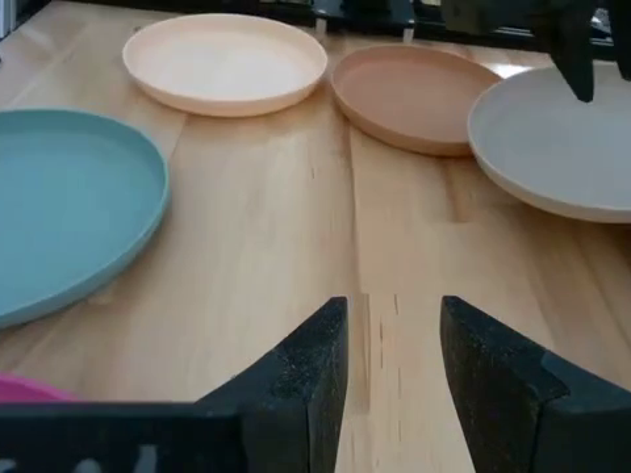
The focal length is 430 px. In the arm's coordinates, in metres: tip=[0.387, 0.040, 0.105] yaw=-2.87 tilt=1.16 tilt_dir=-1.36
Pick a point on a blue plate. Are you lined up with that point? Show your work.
Blue plate: pixel (55, 175)
Where the gripper would land if lowered straight down: (352, 463)
Gap right in the picture ≈ -0.201 m
Gap up in the picture ≈ 0.165 m
Picture right, in the arm's axes = (cos(yaw), sin(yaw)) = (cos(-2.87), sin(-2.87)) = (-0.963, -0.268)
Picture up, in the arm's axes = (-sin(yaw), cos(yaw)) = (0.268, -0.963)
Move = gap right * picture right + gap up * picture up = -0.201 * (-0.963, -0.268) + 0.165 * (0.268, -0.963) = (0.238, -0.105) m
Target = tip + move = (0.387, 0.040) + (0.238, -0.105) = (0.625, -0.065) m
Distance to move = sqrt(0.238^2 + (-0.105)^2) = 0.260 m
Lined up (within 0.02 m)? 0.260 >= 0.02, so no
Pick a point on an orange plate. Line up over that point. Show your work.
Orange plate: pixel (409, 87)
Where the gripper would land if lowered straight down: (352, 463)
Gap right in the picture ≈ 0.052 m
Gap up in the picture ≈ 0.354 m
Picture right, in the arm's axes = (cos(yaw), sin(yaw)) = (cos(-2.87), sin(-2.87)) = (-0.963, -0.268)
Picture up, in the arm's axes = (-sin(yaw), cos(yaw)) = (0.268, -0.963)
Move = gap right * picture right + gap up * picture up = 0.052 * (-0.963, -0.268) + 0.354 * (0.268, -0.963) = (0.045, -0.355) m
Target = tip + move = (0.387, 0.040) + (0.045, -0.355) = (0.432, -0.315) m
Distance to move = sqrt(0.045^2 + (-0.355)^2) = 0.358 m
Lined up before the move (within 0.02 m)? 0.358 >= 0.02, so no
